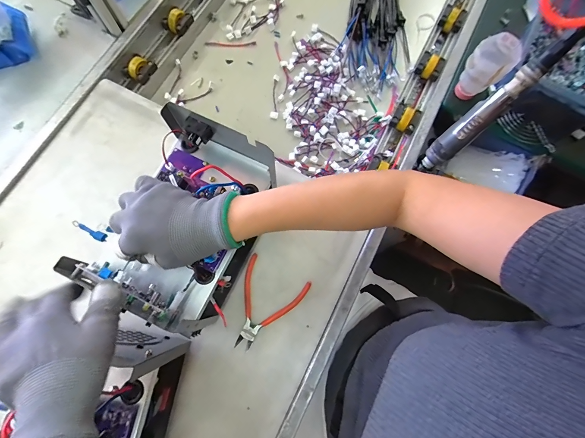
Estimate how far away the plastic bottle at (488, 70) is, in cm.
50.9
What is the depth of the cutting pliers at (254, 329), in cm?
47.3
